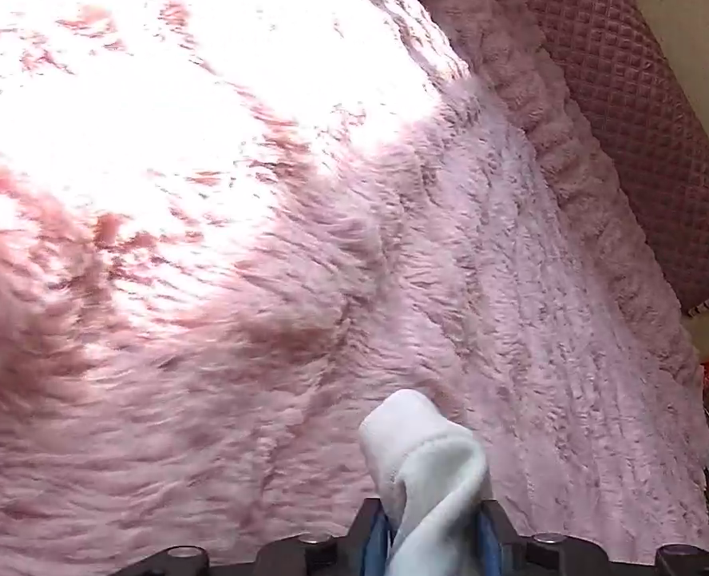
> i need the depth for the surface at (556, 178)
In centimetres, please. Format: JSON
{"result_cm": 137.9}
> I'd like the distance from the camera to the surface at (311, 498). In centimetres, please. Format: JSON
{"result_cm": 16.6}
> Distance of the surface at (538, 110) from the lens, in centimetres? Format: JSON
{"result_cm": 133.9}
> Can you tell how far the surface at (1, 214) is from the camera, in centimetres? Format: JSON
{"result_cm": 12.1}
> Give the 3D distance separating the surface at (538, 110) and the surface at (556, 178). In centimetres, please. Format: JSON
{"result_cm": 17.2}
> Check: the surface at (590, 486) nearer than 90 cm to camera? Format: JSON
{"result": true}
